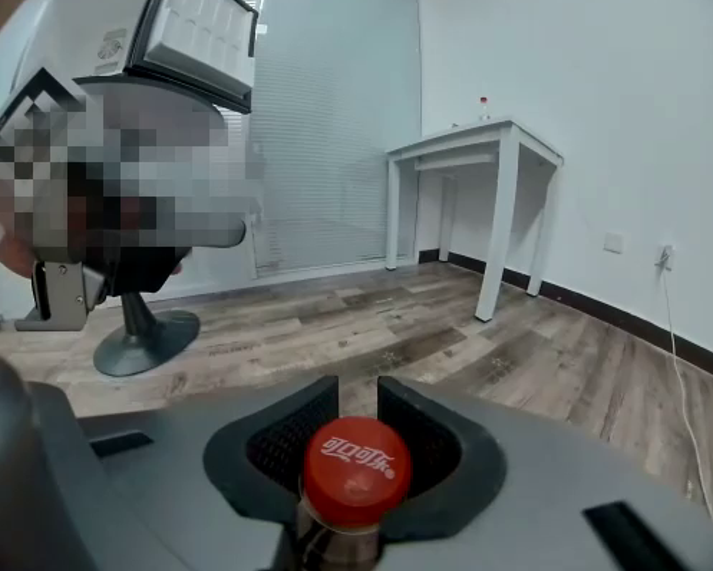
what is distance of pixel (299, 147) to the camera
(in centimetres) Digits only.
96.1
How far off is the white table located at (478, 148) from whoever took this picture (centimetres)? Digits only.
67.7
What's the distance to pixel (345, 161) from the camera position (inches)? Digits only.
42.5
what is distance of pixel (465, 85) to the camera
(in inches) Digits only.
36.6
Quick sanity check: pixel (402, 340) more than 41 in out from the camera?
no
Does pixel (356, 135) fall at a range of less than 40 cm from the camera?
no
